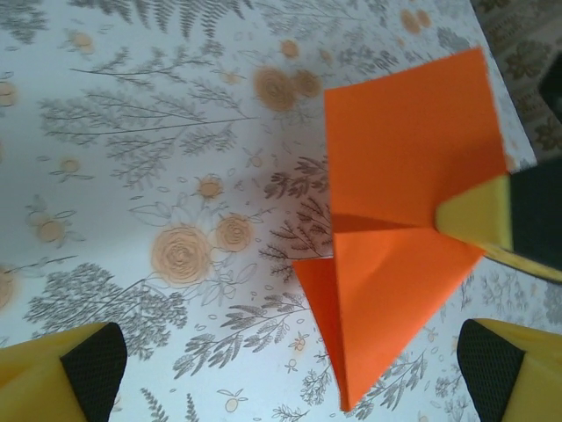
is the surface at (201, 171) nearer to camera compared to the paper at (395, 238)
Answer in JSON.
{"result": false}
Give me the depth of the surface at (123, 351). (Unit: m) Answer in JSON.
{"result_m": 0.095}
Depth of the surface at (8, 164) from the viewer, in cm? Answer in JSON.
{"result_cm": 19.6}
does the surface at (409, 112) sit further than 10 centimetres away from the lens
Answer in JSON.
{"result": true}
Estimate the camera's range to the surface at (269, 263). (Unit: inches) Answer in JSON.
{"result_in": 10.4}
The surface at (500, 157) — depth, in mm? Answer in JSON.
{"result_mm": 181}
